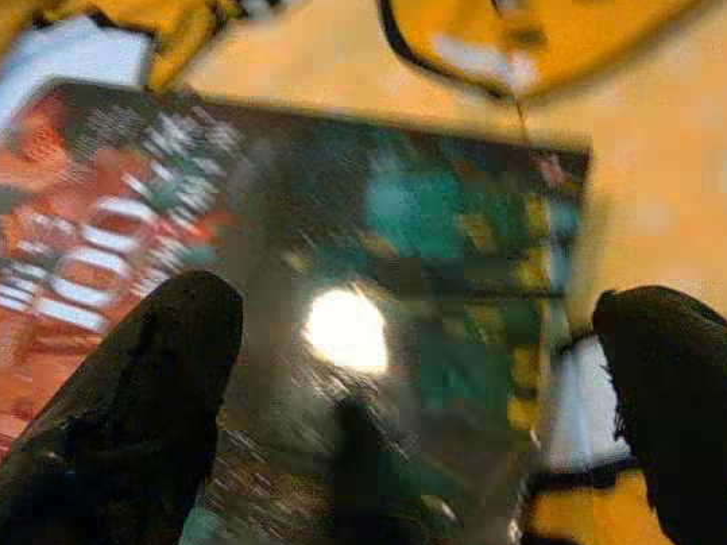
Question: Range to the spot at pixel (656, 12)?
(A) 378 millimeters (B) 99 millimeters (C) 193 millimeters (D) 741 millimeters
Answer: C

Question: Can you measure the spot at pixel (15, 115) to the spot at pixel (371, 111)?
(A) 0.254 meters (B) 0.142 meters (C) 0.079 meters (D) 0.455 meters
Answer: B

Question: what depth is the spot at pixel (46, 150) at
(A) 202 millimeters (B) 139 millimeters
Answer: A

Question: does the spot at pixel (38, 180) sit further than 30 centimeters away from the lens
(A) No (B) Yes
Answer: A

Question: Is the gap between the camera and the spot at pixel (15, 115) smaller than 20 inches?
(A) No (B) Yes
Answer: B

